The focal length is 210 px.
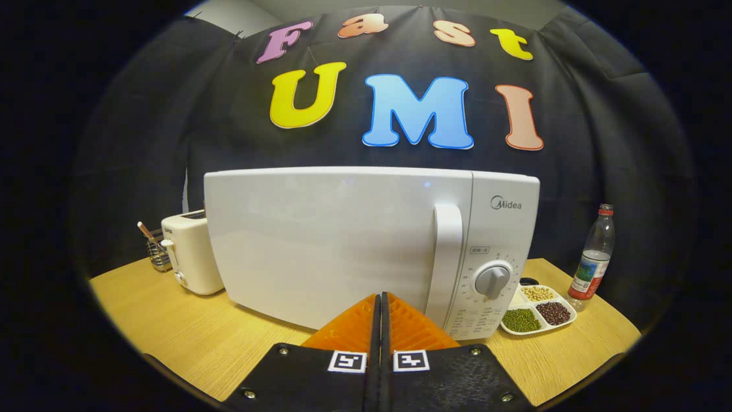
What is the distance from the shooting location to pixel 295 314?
0.222 m

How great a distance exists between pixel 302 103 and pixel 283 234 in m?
0.666

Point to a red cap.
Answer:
[605, 210]

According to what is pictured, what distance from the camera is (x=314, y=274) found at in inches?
7.82

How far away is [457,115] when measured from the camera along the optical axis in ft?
1.891

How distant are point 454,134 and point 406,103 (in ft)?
0.623

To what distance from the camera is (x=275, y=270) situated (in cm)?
21.1

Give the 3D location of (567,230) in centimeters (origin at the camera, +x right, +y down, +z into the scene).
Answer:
(70.4, 9.6, 49.4)

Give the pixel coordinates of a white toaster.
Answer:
(190, 251)

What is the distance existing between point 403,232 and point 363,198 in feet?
0.150

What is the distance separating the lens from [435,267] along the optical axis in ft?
0.532

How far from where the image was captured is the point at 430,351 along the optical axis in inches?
2.51

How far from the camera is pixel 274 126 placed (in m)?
0.683

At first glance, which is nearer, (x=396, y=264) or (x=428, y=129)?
(x=396, y=264)

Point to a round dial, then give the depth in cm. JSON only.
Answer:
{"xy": [493, 281], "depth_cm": 15.7}

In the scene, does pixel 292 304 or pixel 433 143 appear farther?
pixel 433 143

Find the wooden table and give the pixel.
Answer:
(170, 333)

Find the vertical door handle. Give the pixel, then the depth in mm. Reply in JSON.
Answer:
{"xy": [445, 261], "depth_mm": 160}

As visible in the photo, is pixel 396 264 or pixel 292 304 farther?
pixel 292 304

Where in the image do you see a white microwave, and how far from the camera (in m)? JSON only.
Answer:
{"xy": [353, 241], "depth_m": 0.182}

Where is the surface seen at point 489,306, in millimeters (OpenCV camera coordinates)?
(125, 119, 170)

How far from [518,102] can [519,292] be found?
0.710 metres

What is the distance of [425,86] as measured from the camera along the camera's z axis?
58.9cm
